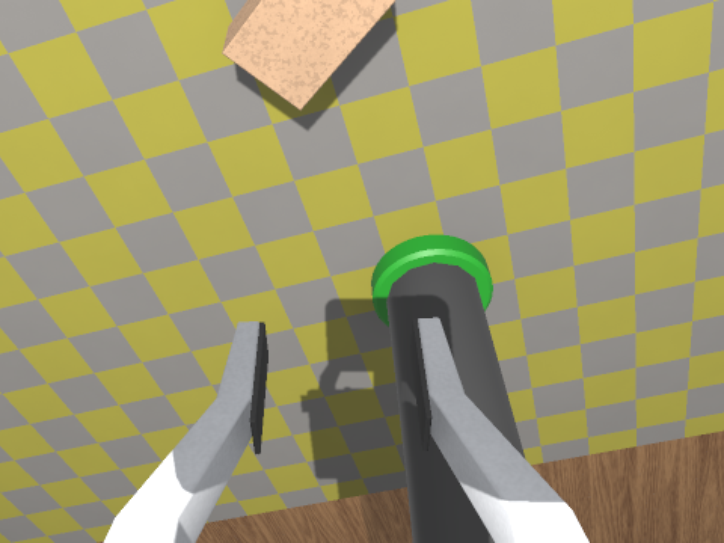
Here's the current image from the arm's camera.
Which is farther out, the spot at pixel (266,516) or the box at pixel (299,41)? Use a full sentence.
Comparing how far the spot at pixel (266,516) and the box at pixel (299,41) are from the camera, the farther is the spot at pixel (266,516).
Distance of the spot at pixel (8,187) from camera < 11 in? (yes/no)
No.
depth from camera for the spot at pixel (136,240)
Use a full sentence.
The spot at pixel (136,240) has a depth from the camera of 49.5 cm.
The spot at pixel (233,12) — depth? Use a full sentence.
Measured from the camera, the spot at pixel (233,12) is 39.5 cm away.
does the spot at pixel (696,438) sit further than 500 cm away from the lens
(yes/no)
No.
